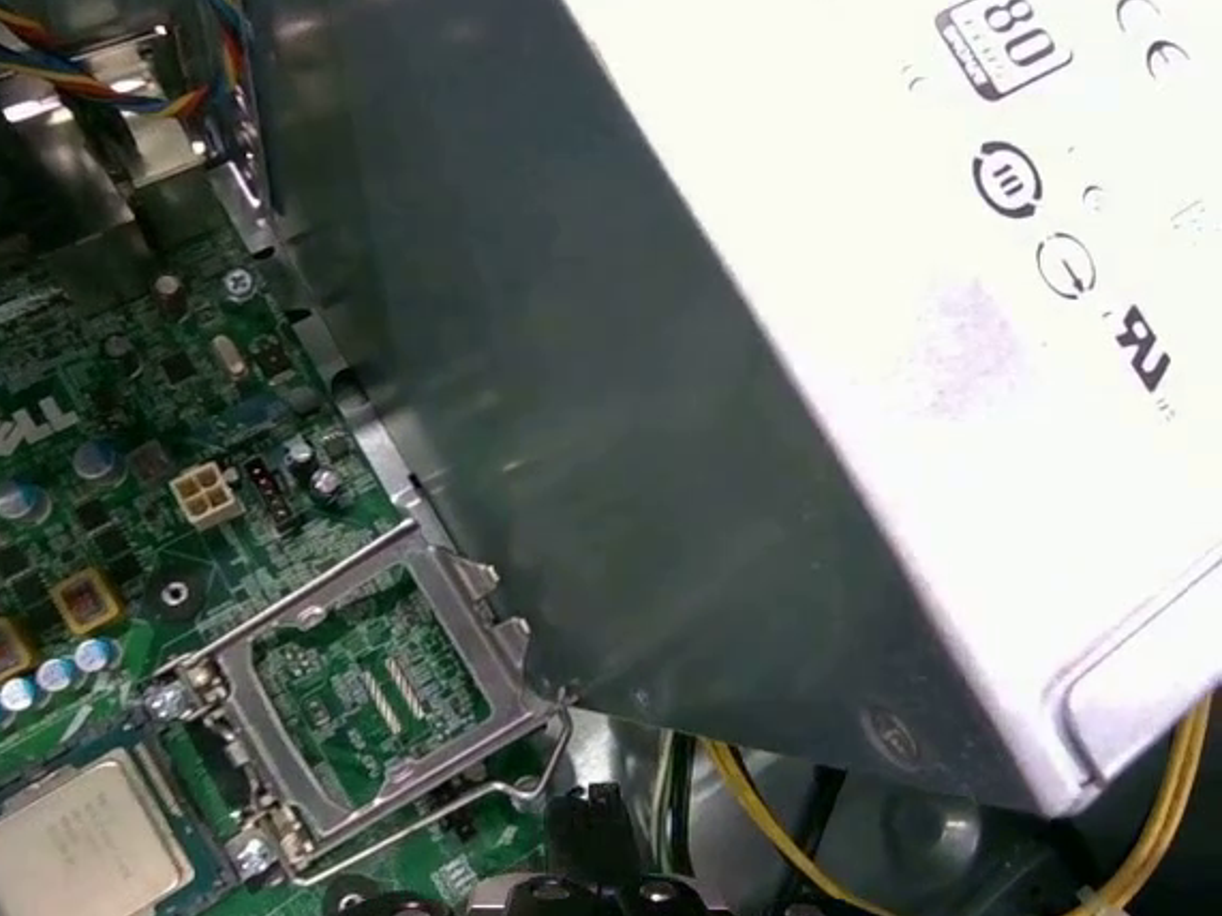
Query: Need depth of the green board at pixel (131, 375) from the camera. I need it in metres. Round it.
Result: 0.18 metres
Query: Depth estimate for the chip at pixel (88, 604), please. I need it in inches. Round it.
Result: 7 inches
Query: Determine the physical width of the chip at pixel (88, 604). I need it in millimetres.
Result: 10 millimetres
